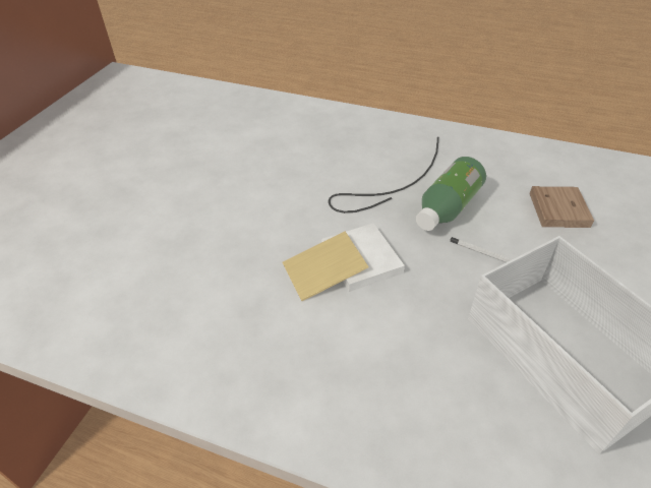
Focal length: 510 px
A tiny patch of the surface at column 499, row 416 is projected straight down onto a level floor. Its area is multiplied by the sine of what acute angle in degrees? 90
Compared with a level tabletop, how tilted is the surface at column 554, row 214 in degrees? 1
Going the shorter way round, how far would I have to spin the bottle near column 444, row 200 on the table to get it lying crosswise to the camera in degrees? 53
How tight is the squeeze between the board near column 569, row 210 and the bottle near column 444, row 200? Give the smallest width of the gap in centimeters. 7.5
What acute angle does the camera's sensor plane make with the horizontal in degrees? 45
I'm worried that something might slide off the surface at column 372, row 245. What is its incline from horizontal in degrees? 0
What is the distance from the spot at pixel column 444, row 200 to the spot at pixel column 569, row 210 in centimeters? 19.6
